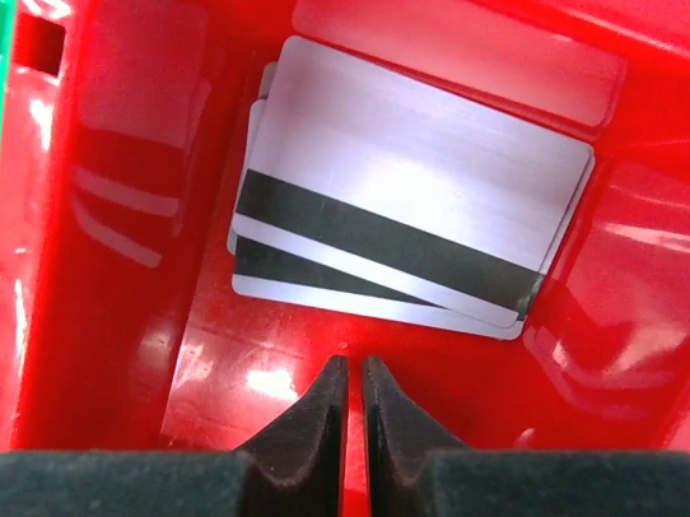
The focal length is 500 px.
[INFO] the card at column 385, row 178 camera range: 5 inches
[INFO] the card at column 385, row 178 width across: 2 inches
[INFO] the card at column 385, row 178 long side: 4 inches
